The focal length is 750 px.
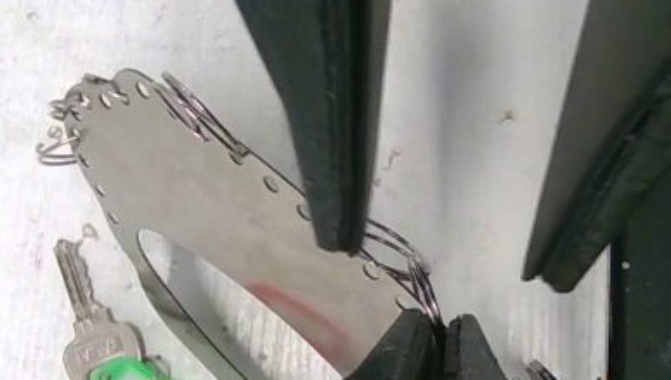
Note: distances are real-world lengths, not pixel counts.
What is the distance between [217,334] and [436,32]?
0.130 m

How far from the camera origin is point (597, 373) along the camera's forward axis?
24.1 cm

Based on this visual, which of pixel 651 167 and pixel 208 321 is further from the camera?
pixel 208 321

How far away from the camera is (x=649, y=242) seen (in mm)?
247

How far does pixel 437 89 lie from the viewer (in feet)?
0.876

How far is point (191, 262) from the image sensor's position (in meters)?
0.265

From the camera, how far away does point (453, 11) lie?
0.272 metres

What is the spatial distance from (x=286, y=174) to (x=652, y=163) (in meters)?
0.174

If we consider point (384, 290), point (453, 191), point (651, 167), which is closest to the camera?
point (651, 167)

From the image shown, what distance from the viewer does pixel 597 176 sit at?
11.0 centimetres

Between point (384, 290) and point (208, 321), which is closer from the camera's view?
point (384, 290)

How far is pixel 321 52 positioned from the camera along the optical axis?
0.326 feet

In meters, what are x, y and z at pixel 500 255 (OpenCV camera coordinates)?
(0.057, 0.023, 0.253)

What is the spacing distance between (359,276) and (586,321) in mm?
114

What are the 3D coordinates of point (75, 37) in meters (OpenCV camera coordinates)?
(-0.089, -0.053, 0.286)

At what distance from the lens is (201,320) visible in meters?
0.260

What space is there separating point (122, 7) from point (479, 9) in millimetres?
127

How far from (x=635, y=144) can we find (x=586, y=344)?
0.159m

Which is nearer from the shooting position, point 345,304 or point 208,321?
point 345,304

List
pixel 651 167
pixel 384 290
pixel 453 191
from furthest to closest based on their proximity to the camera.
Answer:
pixel 453 191 → pixel 384 290 → pixel 651 167

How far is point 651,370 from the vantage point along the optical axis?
239 millimetres

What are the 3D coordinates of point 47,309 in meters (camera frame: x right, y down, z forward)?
(-0.094, 0.040, 0.267)
